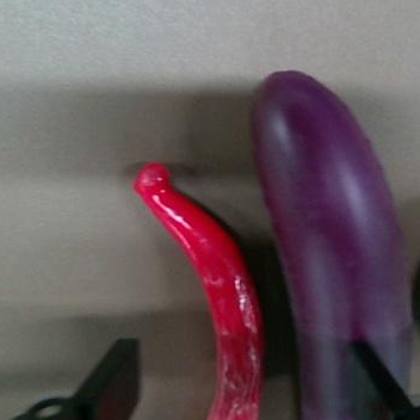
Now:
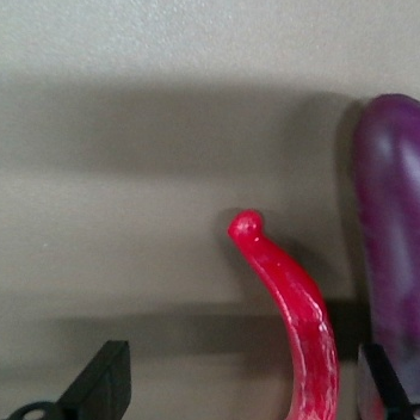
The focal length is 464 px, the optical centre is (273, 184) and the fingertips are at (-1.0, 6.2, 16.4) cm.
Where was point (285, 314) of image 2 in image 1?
[199, 271]
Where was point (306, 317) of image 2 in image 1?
[221, 276]
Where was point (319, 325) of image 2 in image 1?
[236, 283]
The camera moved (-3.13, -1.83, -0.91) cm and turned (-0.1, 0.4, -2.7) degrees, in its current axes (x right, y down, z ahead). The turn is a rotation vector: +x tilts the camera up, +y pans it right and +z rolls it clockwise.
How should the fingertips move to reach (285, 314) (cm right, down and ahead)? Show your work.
Match in image 1: (199, 271)
Lens distortion: small
Without the rotation = (199, 271) rotated by (0.1, -0.4, 2.7) degrees = (192, 267)
Disparity in x = 192 - 285 = -93 px
Pixels from centre = 192 - 273 = -81 px
Depth = (focal length · move right - pixels from centre · move ahead) / disparity = (464 · (-3.13) - (-81) · (-0.91)) / (-93) = (-1452.32 - 73.71) / (-93) = -1526.03 / (-93) = 16.4 cm
Right of the camera = (x - centre x) · depth / focal length = (285 - 273) · 16.4 / 464 = 0.4 cm
Down from the camera = (y - centre y) · depth / focal length = (314 - 184) · 16.4 / 464 = 4.6 cm
Offset = (right, down, depth) - fingertips = (0.4, 4.6, 16.4) - (-1.0, 6.2, 16.4) = (1.4, -1.6, 0.0) cm
Between the fingers? maybe
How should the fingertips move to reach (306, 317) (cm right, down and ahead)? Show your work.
Match in image 1: (221, 276)
Lens distortion: small
Without the rotation = (221, 276) rotated by (0.1, -0.4, 2.7) degrees = (213, 273)
Disparity in x = 213 - 306 = -93 px
Pixels from centre = 213 - 273 = -60 px
Depth = (focal length · move right - pixels from centre · move ahead) / disparity = (464 · (-3.13) - (-60) · (-0.91)) / (-93) = (-1452.32 - 54.6) / (-93) = -1506.92 / (-93) = 16.2 cm
Right of the camera = (x - centre x) · depth / focal length = (306 - 273) · 16.2 / 464 = 1.2 cm
Down from the camera = (y - centre y) · depth / focal length = (317 - 184) · 16.2 / 464 = 4.6 cm
Offset = (right, down, depth) - fingertips = (1.2, 4.6, 16.2) - (-1.0, 6.2, 16.4) = (2.2, -1.6, -0.2) cm
Between the fingers? maybe
